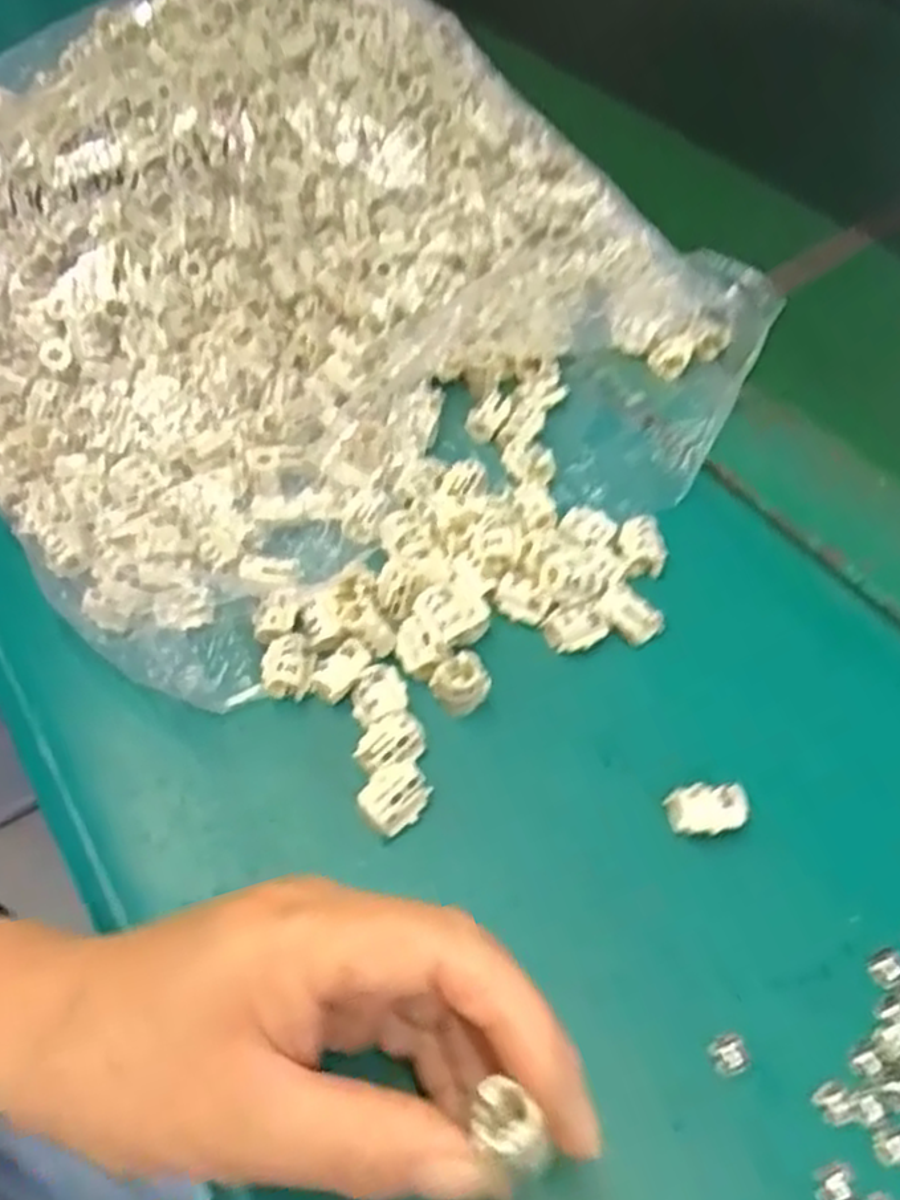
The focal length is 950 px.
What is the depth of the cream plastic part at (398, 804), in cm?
32.9
